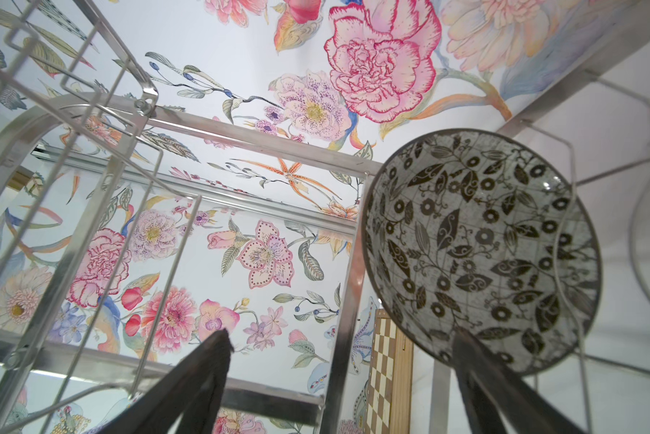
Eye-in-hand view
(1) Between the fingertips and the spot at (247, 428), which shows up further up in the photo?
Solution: the fingertips
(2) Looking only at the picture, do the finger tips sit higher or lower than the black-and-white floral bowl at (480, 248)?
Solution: lower
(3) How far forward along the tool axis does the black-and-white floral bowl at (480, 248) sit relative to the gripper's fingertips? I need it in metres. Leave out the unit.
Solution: 0.073
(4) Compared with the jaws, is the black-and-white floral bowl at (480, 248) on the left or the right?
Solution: right
